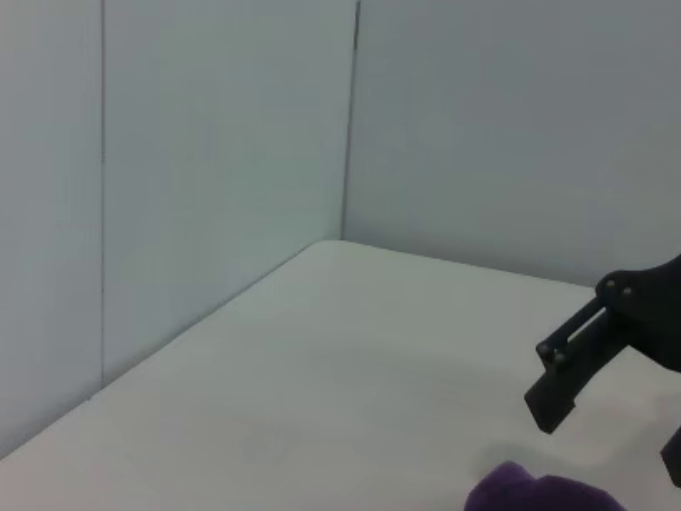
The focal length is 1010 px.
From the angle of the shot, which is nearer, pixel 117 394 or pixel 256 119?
pixel 117 394

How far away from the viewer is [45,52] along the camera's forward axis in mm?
553

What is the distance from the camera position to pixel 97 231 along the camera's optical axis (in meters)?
0.638

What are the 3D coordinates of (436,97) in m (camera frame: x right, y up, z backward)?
(0.090, 0.148, -0.958)

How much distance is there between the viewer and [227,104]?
0.759 meters

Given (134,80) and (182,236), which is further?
(182,236)

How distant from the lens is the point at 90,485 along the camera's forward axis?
572mm

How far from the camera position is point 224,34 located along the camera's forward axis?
734 mm

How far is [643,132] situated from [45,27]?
0.555 metres

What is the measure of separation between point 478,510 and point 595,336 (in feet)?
0.360

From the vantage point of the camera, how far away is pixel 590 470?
0.639 m

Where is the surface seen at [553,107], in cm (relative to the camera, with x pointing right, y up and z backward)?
(18.9, 13.3, -92.5)

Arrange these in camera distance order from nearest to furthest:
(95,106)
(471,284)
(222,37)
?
(95,106), (222,37), (471,284)

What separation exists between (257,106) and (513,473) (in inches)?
14.66

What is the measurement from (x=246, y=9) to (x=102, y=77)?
7.24 inches

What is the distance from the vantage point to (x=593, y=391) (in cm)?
74.2

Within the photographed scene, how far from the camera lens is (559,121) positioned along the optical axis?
0.926 meters

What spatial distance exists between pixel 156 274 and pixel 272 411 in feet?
0.433

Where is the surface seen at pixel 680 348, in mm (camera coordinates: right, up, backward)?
(158, -43, -496)

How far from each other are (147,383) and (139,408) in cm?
3.5

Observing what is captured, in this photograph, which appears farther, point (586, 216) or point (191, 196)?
point (586, 216)

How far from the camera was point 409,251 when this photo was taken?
101.1 cm

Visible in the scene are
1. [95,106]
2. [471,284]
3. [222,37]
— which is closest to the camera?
[95,106]
